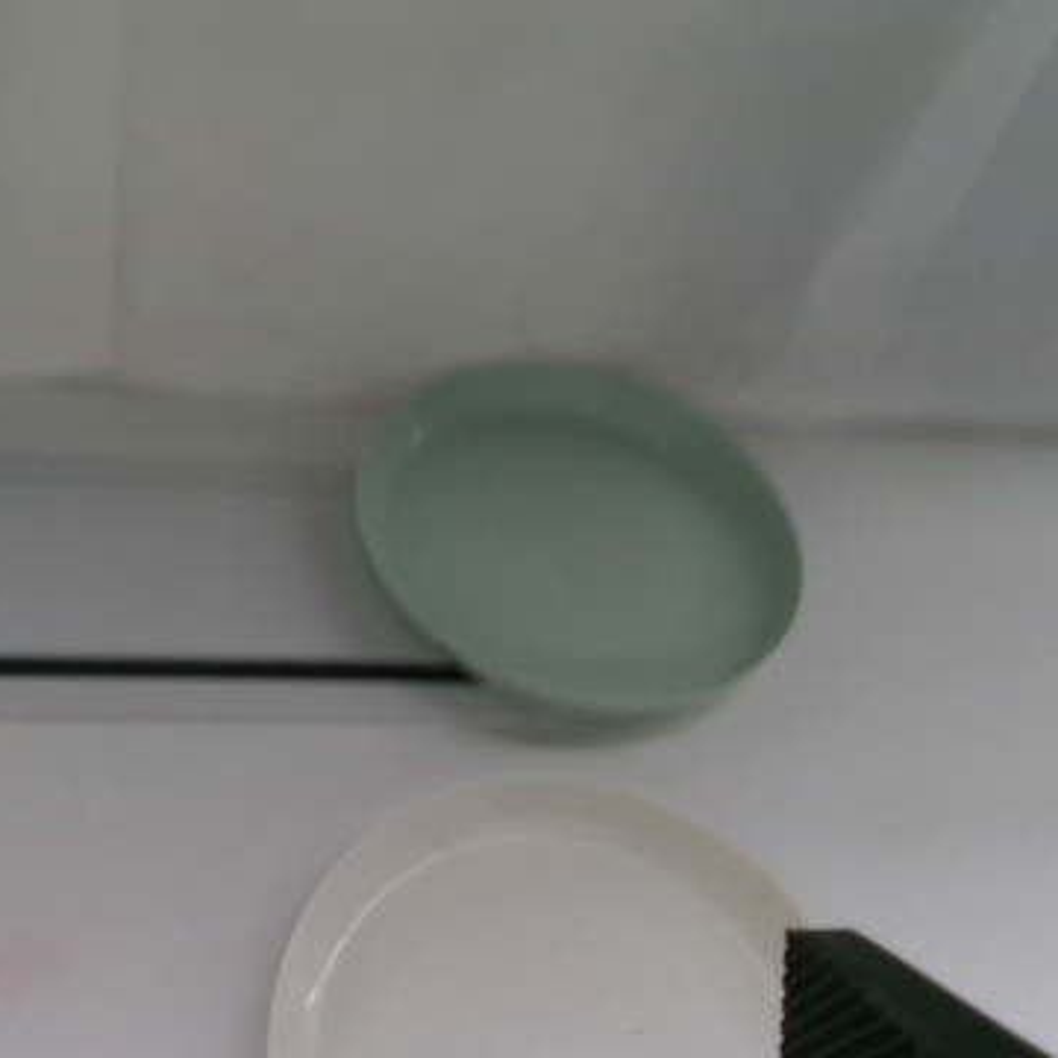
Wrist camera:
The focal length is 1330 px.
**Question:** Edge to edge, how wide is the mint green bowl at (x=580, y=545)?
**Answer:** 18.4 centimeters

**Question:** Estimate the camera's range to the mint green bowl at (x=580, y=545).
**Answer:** 56.7 centimeters

